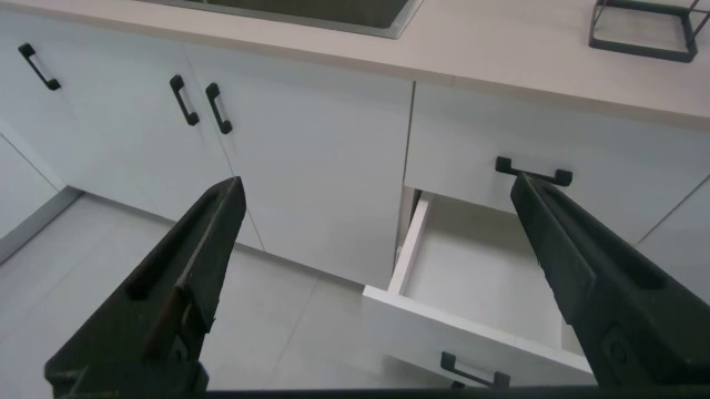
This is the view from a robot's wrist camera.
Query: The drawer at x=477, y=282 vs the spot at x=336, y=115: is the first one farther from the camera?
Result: Yes.
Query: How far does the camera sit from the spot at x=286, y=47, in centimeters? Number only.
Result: 50.7
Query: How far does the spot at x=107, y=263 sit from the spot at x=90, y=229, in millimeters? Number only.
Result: 159
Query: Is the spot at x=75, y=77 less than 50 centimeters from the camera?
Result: No.
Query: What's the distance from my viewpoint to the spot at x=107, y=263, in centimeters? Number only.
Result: 115.3
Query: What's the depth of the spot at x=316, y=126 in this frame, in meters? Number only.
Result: 0.613
